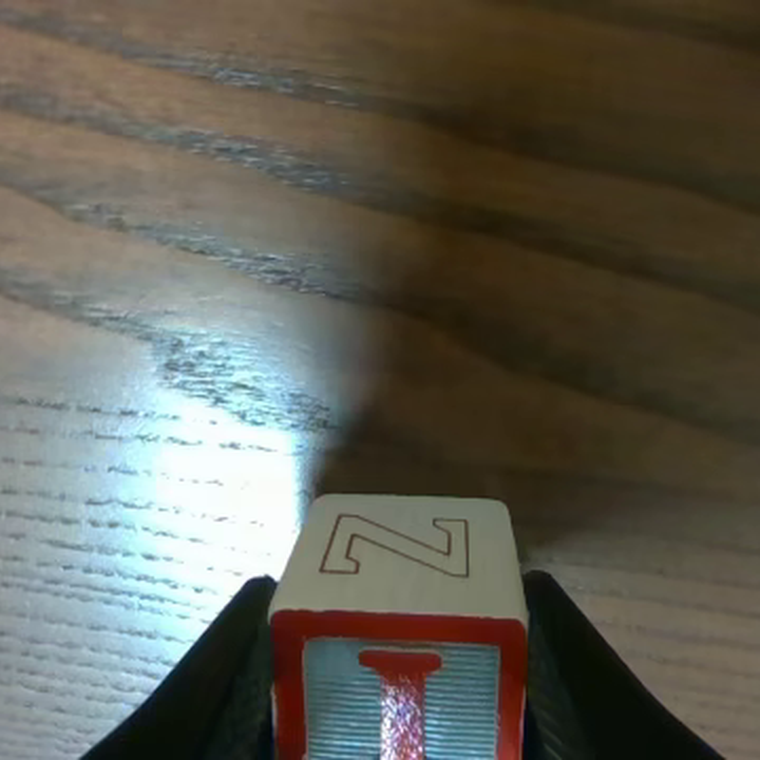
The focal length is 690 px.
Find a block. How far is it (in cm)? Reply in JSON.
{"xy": [400, 613], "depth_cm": 7.5}
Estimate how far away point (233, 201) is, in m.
0.094
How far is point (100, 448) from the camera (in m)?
0.107
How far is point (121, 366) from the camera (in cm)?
10.3
